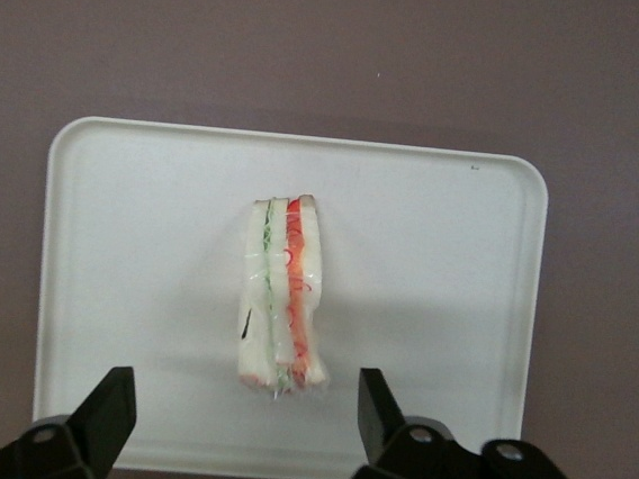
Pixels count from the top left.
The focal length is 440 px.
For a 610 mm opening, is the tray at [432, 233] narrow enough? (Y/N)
Y
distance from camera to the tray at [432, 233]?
32.8 cm
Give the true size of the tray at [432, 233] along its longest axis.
37.1 cm
